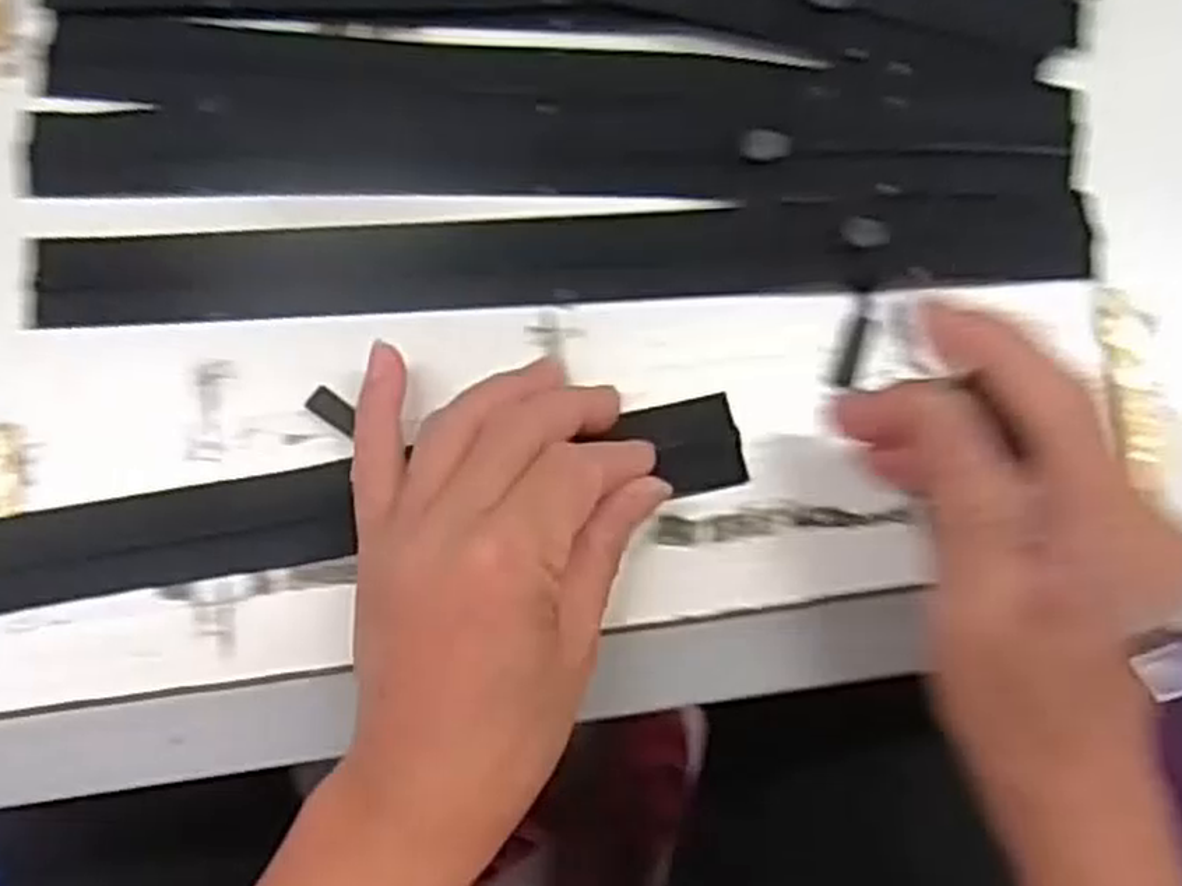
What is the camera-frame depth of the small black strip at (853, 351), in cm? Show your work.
Opposite edges: (866, 314), (840, 389)
True size across the line of sight: about 2.6 cm
Apparent size = sqrt((866 - 840)^2 + (389 - 314)^2) = 79 px
Focal length: about 1100 px
Distance from the camera = focal length * true size / apparent size = 1100 * 2.6 / 79 = 36.2 cm
